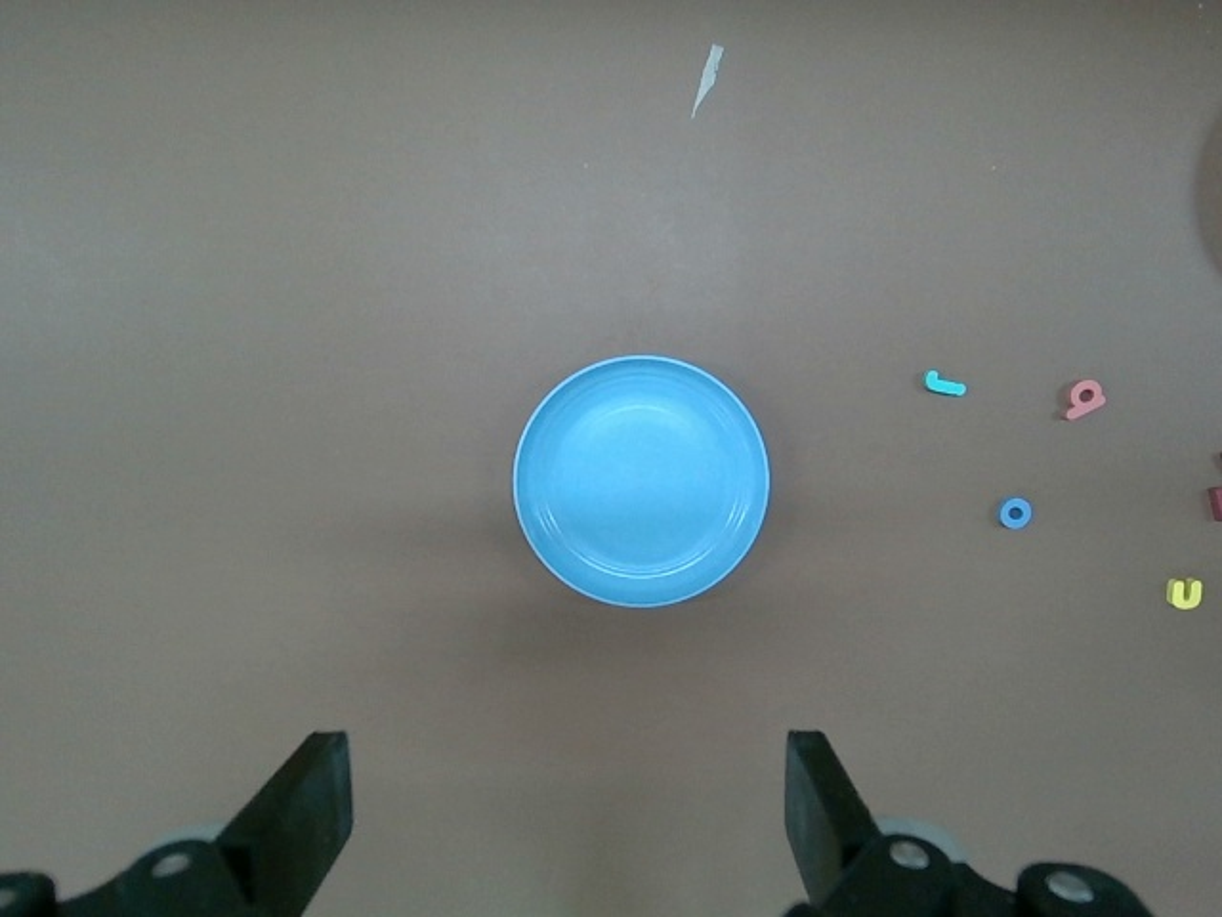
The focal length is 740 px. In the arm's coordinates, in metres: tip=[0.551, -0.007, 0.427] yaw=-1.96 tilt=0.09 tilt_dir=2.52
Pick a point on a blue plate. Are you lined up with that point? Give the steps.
Blue plate: pixel (642, 459)
Going straight down, the gripper lands at: (615, 448)
Gap right in the picture ≈ 0.021 m
Gap up in the picture ≈ -0.009 m
Picture right, in the arm's axes = (cos(yaw), sin(yaw)) = (cos(-1.96), sin(-1.96)) = (-0.379, -0.925)
Picture up, in the arm's axes = (-sin(yaw), cos(yaw)) = (0.925, -0.379)
Move = gap right × picture right + gap up × picture up = 0.021 × (-0.379, -0.925) + (-0.009) × (0.925, -0.379) = (-0.016, -0.016) m
Target = tip + move = (0.551, -0.007) + (-0.016, -0.016) = (0.535, -0.023) m
Distance to move = √((-0.016)² + (-0.016)²) = 0.023 m
Lined up (within 0.02 m)? 0.023 ≥ 0.02, so no
